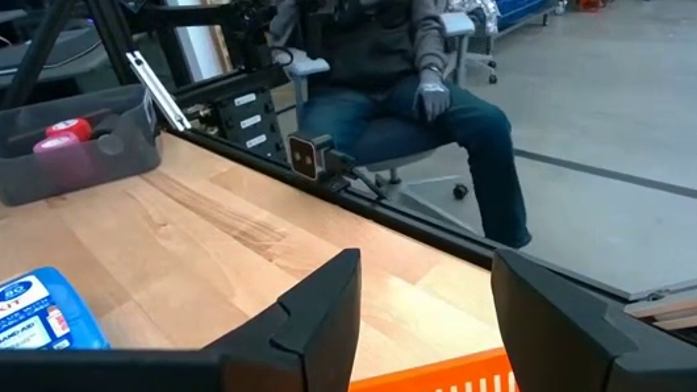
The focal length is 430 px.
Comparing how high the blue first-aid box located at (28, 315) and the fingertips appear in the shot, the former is lower.
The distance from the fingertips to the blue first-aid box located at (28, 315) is 0.316 m.
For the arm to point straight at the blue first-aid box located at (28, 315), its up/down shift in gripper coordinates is 0.120 m down.
